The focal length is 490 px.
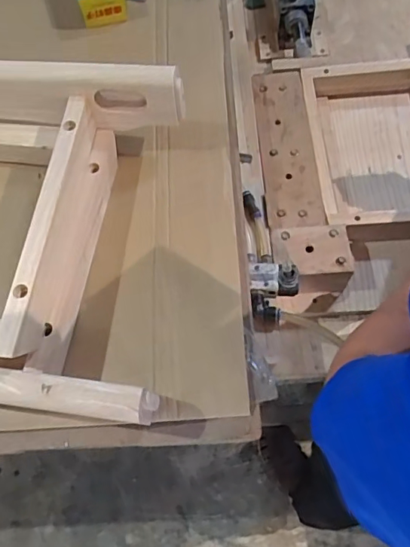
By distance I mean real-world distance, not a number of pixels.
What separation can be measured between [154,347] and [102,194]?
0.618 ft

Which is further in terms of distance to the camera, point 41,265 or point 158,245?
point 158,245

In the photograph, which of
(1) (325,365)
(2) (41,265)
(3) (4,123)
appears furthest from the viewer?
(1) (325,365)

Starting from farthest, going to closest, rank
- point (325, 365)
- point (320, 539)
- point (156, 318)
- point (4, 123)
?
point (320, 539) > point (325, 365) > point (4, 123) > point (156, 318)

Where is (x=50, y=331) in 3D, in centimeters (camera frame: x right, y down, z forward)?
(-14.8, 5.6, 47.5)

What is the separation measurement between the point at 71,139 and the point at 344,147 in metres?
0.439

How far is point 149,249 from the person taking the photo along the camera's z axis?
545mm

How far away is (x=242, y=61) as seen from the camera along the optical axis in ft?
2.521

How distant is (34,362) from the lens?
457mm

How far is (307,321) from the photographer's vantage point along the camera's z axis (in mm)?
671

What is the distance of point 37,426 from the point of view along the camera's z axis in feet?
1.596

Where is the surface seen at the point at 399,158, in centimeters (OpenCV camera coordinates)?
(30.1, -17.8, 75.4)

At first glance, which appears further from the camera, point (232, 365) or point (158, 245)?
point (158, 245)

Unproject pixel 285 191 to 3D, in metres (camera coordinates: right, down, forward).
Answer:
(0.110, -0.112, 0.670)

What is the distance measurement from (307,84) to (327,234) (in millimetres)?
265

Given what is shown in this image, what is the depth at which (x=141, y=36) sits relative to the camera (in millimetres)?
727

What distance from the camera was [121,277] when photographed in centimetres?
53.0

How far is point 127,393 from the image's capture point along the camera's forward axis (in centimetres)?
41.9

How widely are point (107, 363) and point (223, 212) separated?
214mm

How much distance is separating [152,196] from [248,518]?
106.3 centimetres

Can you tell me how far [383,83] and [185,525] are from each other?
3.822 feet

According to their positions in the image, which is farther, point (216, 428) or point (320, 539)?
point (320, 539)

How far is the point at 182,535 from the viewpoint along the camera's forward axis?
1306 mm
